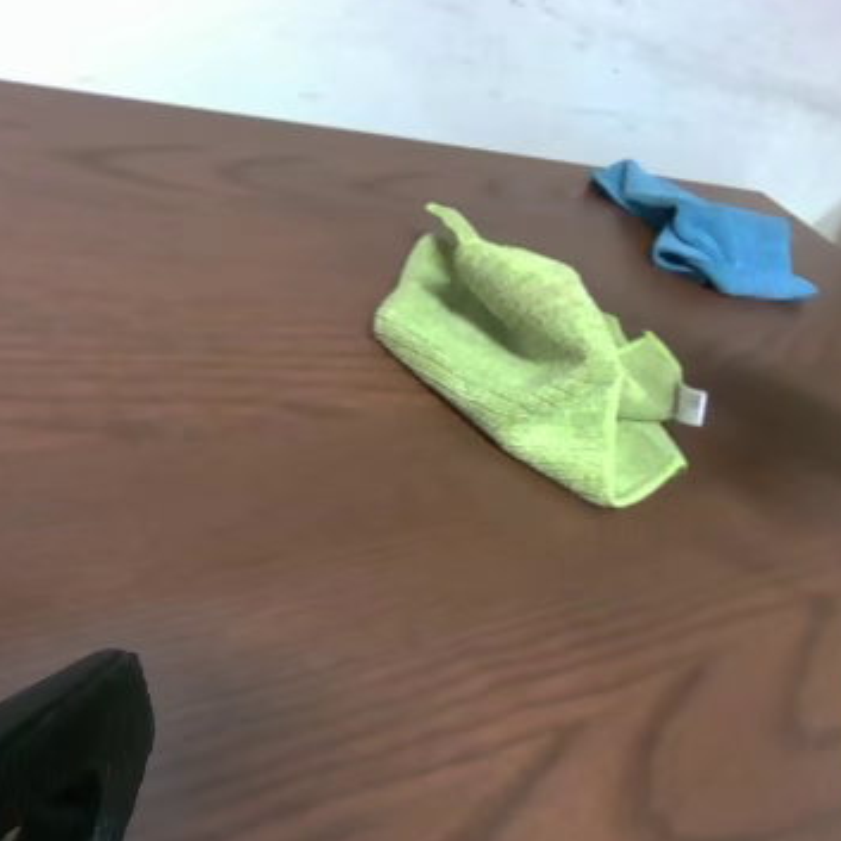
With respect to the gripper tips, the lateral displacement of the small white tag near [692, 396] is 0.115 m to the right.
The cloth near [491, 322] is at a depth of 0.453 m.
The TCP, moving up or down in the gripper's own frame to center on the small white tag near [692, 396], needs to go 0.115 m down.
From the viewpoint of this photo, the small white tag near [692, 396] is 0.452 m away.
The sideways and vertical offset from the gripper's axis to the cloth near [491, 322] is 0.002 m to the left and 0.077 m down.
